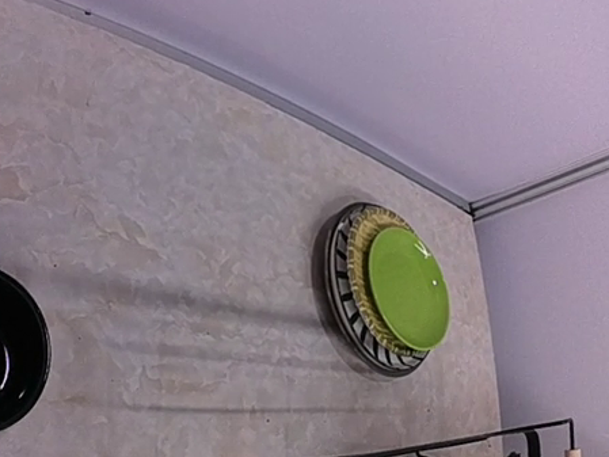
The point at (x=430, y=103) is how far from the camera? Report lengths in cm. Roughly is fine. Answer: Around 63 centimetres
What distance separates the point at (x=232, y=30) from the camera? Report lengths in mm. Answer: Around 492 millimetres
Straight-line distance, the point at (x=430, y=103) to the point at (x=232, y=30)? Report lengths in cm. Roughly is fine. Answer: Around 29 centimetres
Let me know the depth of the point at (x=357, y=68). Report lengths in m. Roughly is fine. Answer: Around 0.56 metres
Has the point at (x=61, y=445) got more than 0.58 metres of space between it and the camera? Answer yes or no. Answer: No
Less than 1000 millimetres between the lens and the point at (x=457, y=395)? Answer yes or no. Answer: Yes
